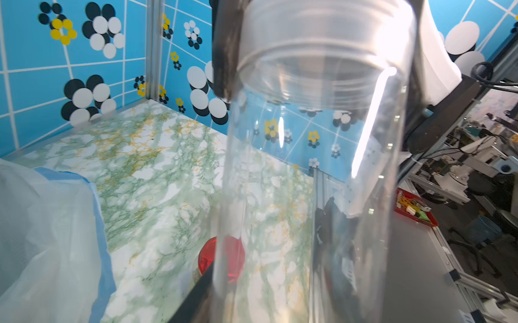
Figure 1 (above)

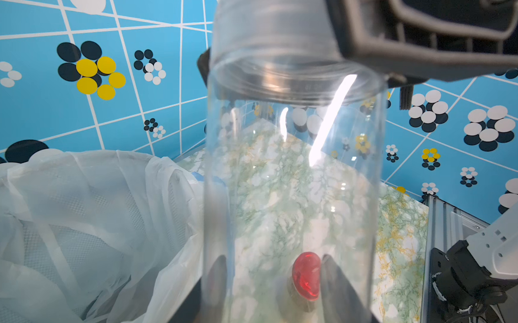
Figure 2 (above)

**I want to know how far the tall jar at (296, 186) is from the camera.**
0.064 metres.

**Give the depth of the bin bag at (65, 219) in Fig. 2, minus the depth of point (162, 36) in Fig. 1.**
-0.445 metres.

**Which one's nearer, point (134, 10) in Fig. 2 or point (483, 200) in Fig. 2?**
Point (134, 10) in Fig. 2.

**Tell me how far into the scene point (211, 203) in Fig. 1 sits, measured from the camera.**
0.559 metres.

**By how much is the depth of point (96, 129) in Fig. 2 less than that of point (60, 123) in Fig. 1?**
0.090 metres.

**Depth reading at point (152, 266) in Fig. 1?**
0.407 metres.

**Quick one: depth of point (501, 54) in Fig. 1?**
0.509 metres.

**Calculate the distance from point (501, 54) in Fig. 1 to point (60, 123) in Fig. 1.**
1.239 metres.

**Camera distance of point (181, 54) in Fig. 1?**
0.740 metres.

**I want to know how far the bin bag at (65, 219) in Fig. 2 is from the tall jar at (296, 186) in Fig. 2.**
0.353 metres.

